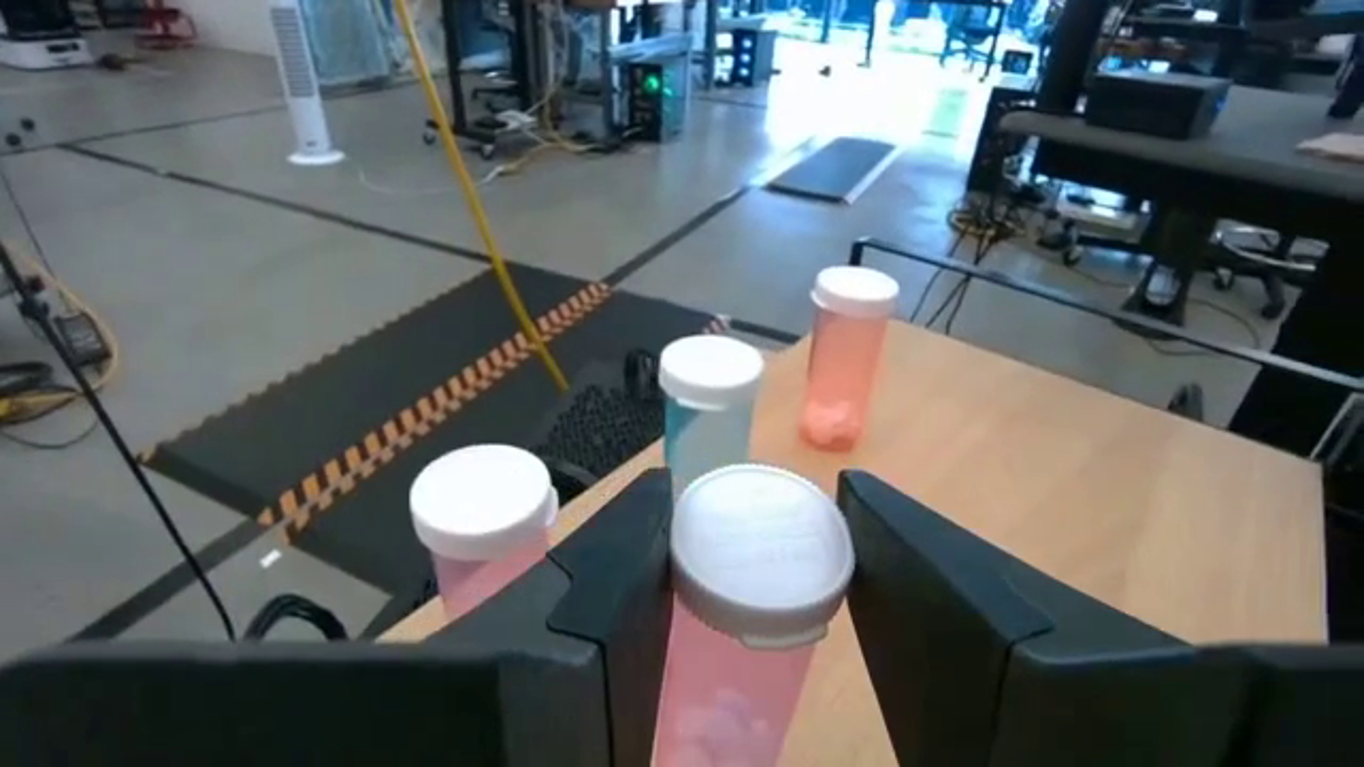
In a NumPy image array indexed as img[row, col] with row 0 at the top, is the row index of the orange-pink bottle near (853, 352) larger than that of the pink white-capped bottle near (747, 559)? No.
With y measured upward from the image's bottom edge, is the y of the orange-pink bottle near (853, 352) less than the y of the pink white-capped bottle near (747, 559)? No.
